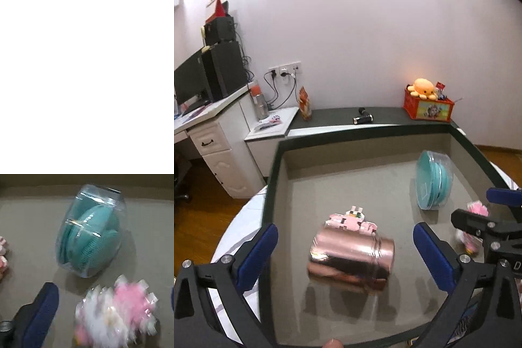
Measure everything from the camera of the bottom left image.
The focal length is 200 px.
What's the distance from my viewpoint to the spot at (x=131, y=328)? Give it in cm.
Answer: 12.1 cm
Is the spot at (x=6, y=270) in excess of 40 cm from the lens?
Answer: no
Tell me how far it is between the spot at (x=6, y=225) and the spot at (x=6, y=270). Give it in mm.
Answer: 63 mm
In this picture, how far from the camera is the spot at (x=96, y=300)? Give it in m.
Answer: 0.134 m
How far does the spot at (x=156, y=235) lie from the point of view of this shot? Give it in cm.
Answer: 17.5 cm
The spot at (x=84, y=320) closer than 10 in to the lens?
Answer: yes
